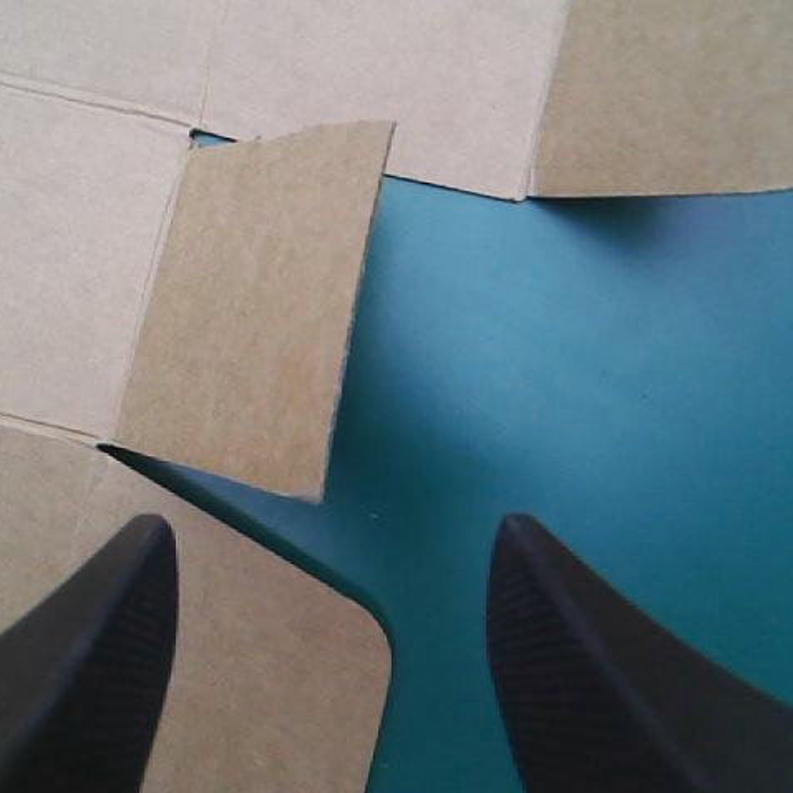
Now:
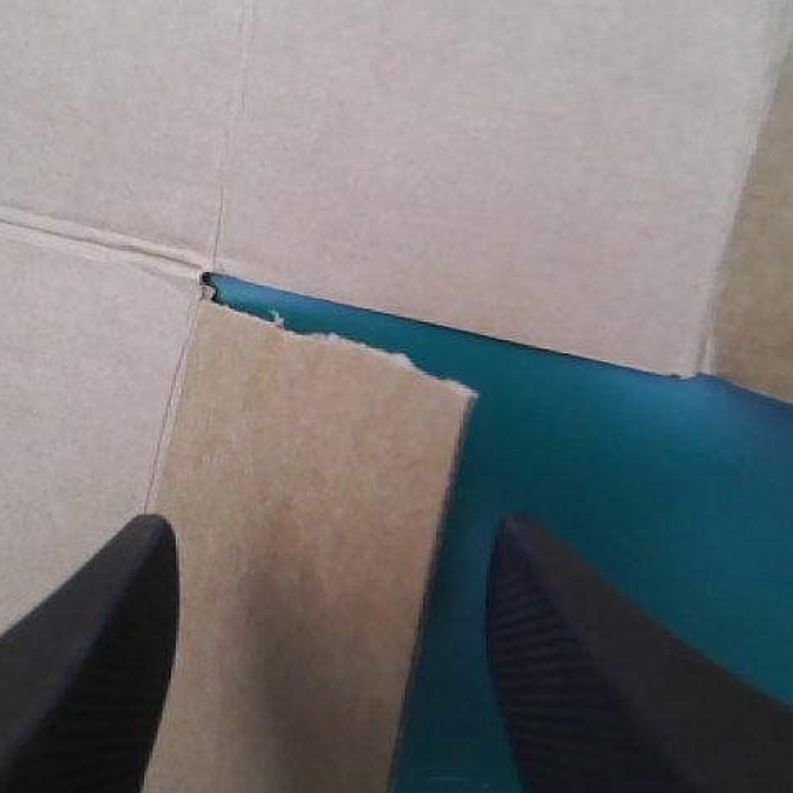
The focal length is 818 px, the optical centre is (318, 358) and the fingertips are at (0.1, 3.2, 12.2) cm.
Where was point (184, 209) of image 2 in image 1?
[180, 84]
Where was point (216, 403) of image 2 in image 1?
[206, 205]
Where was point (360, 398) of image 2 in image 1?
[323, 151]
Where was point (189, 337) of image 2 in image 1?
[180, 175]
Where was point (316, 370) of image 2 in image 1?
[289, 149]
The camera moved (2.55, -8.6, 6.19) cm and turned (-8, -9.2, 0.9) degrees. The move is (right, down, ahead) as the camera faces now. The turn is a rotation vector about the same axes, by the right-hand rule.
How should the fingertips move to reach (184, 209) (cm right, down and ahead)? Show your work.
Match in image 1: (180, 84)
Lens distortion: small
With the camera's turn undone = (180, 84) rotated by (8, 9.2, -0.9) degrees = (303, -44)
Disparity in y = -44 - 209 = -253 px
Pixels from centre = -44 - 358 = -402 px
Depth = (focal length * move down - pixels from centre * move ahead) / disparity = (818 * (-8.6) - (-402) * 6.19) / (-253) = (-7034.8 - (-2488.38)) / (-253) = -4546.42 / (-253) = 18.0 cm
Right of the camera = (x - centre x) * depth / focal length = (184 - 318) * 18.0 / 818 = -2.9 cm
Down from the camera = (y - centre y) * depth / focal length = (209 - 358) * 18.0 / 818 = -3.3 cm
From the fingertips = (right, down, depth) - fingertips = (-2.9, -3.3, 18.0) - (0.1, 3.2, 12.2) = (-3.0, -6.5, 5.8) cm
Between the fingers? no
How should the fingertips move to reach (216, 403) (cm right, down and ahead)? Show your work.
Match in image 1: (206, 205)
Lens distortion: small
With the camera's turn undone = (206, 205) rotated by (8, 9.2, -0.9) degrees = (333, 85)
Disparity in y = 85 - 403 = -318 px
Pixels from centre = 85 - 358 = -273 px
Depth = (focal length * move down - pixels from centre * move ahead) / disparity = (818 * (-8.6) - (-273) * 6.19) / (-318) = (-7034.8 - (-1689.87)) / (-318) = -5344.93 / (-318) = 16.8 cm
Right of the camera = (x - centre x) * depth / focal length = (216 - 318) * 16.8 / 818 = -2.1 cm
Down from the camera = (y - centre y) * depth / focal length = (403 - 358) * 16.8 / 818 = 0.9 cm
From the fingertips = (right, down, depth) - fingertips = (-2.1, 0.9, 16.8) - (0.1, 3.2, 12.2) = (-2.2, -2.3, 4.6) cm
Between the fingers? no
